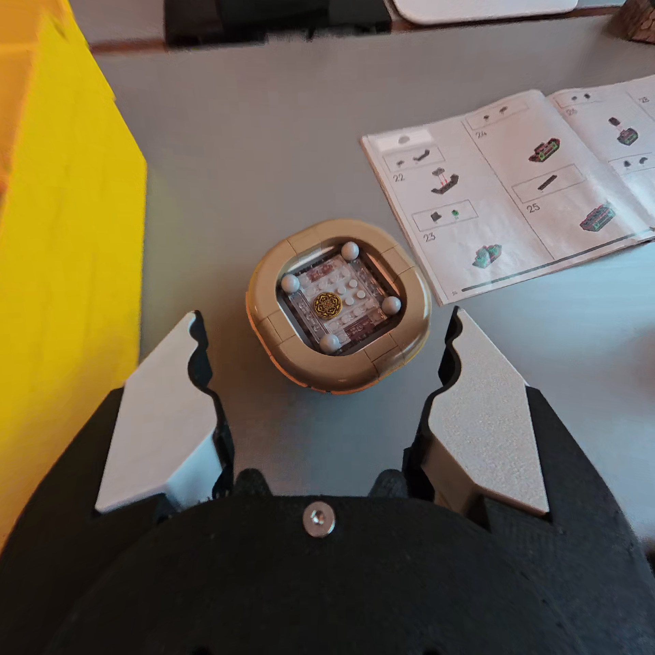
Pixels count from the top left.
The depth of the grey table @ [248, 142] minus the depth of the yellow bin @ [63, 212] comes out to 12.1 centimeters.
From where the picture was taken, the open instruction booklet @ [496, 198] is about 23.7 centimeters away.
Between the surface at [300, 276] and the surface at [201, 339], the more distant from the lens is the surface at [300, 276].
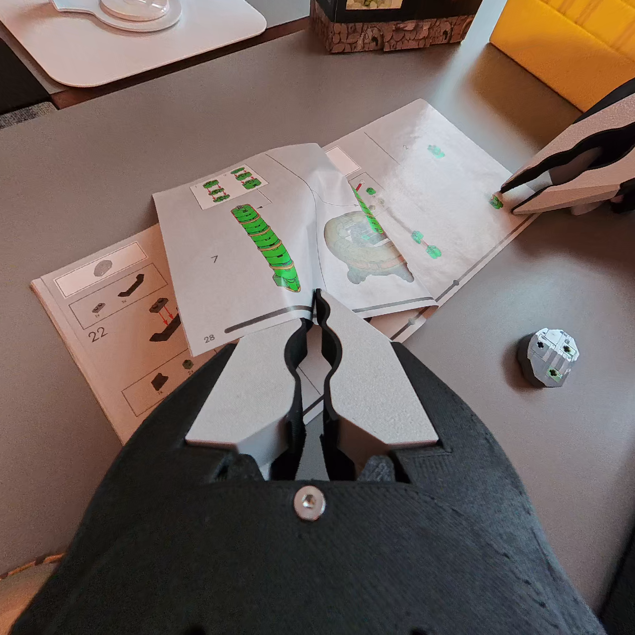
From where the picture was taken, the lifted page @ [240, 247] is about 14.7 centimeters away.
Between the small grey sub-assembly @ [548, 357] and the instruction booklet @ [378, 192], the more distant from the lens is the instruction booklet.
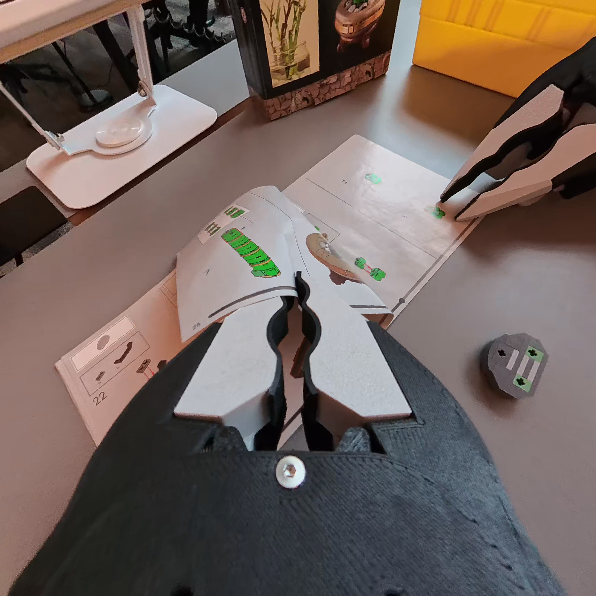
From where the picture was taken, the surface at [58, 408] is about 19.3 centimeters away.
